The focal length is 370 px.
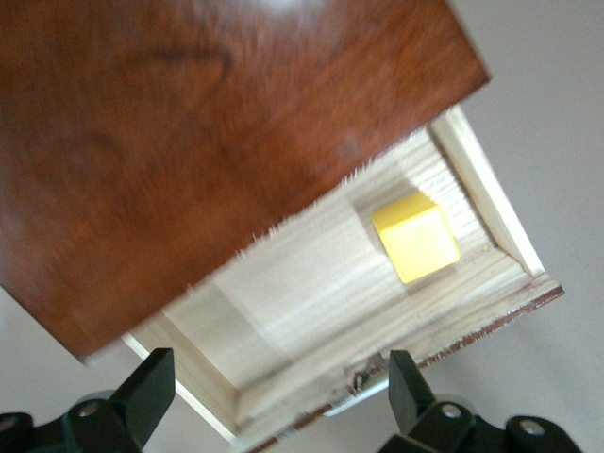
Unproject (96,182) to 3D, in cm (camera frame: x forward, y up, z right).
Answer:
(23.3, 3.1, -13.3)

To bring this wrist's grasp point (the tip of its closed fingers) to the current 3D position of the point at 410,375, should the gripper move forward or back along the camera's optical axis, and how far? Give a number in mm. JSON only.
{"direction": "back", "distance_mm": 36}

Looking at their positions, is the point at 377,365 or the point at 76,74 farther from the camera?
the point at 377,365

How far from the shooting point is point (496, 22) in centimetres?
38.1

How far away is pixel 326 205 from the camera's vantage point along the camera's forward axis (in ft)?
1.077

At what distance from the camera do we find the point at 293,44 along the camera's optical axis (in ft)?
0.671

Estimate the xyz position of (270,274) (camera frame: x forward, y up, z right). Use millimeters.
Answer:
(349, -41, -33)

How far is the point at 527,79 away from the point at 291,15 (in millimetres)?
321

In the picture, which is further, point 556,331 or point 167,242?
point 556,331

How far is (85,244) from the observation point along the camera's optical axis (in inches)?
9.67

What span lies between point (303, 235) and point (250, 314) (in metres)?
0.098

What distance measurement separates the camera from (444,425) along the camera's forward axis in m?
0.099

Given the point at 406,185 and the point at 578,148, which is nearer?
the point at 406,185

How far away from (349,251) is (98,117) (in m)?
0.223

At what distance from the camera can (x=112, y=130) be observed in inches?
8.77

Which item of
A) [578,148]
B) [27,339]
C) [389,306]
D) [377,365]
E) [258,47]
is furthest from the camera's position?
[27,339]

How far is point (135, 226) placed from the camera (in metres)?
0.240

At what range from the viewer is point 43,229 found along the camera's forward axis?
244 mm

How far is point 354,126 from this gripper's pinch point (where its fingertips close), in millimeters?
140

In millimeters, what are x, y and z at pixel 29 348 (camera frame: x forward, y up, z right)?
(527, -172, -400)

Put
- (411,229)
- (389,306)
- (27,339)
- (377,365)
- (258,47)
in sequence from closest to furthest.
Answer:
(258,47)
(411,229)
(377,365)
(389,306)
(27,339)

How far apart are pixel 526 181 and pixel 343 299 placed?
0.872 ft

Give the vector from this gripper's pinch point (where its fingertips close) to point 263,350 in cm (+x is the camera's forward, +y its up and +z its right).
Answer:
(21.0, -6.1, -3.2)

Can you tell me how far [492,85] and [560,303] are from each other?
0.292 meters

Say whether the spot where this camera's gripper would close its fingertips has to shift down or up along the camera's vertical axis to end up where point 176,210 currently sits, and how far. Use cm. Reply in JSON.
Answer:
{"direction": "up", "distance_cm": 7.5}

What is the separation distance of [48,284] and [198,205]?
127 mm

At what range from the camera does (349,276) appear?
34.7 cm
